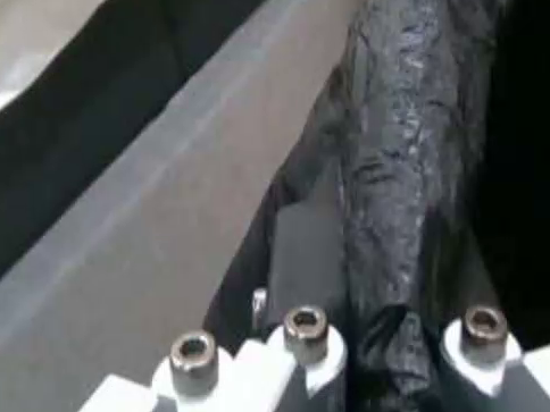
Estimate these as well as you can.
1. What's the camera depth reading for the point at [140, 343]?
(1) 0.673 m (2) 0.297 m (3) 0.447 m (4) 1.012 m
3
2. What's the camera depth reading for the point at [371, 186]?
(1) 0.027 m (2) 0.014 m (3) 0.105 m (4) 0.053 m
3
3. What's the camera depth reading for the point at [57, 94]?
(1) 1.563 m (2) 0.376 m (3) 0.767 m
2
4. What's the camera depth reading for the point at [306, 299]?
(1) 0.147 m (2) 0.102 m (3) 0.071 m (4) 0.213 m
2
